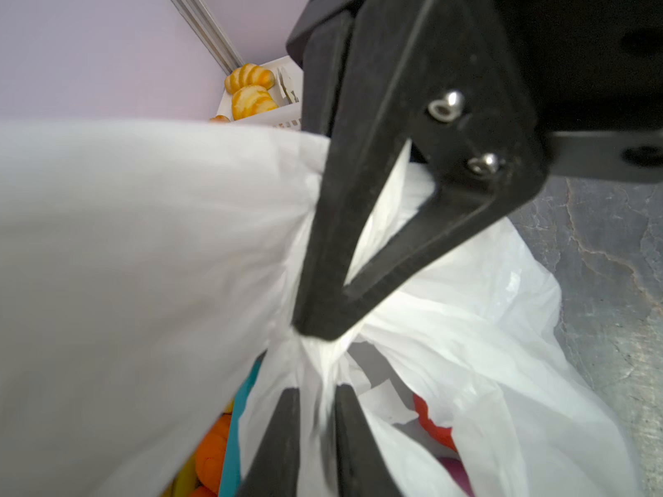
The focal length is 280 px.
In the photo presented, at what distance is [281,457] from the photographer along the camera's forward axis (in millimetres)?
64

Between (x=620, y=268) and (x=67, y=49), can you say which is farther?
(x=67, y=49)

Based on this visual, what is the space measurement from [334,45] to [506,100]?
0.041 meters

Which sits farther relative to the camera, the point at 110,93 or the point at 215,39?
the point at 215,39

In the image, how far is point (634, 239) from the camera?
28.4cm

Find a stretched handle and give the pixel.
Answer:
(126,257)

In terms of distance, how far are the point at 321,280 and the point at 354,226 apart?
1.5cm

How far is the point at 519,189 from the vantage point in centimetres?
8.0

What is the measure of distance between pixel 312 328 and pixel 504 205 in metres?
0.062

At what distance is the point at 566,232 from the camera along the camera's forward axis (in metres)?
0.305

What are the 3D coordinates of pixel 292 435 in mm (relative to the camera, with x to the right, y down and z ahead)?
(-10, 45, 72)

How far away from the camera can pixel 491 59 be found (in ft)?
0.184

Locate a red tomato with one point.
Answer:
(432, 430)

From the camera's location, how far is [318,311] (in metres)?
0.076

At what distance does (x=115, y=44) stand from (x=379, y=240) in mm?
583

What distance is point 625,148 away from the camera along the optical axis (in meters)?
0.065

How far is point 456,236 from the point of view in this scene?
83mm

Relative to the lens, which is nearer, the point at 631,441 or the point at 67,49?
the point at 631,441

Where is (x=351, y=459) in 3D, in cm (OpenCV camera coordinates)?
(0.4, 4.5, 6.5)
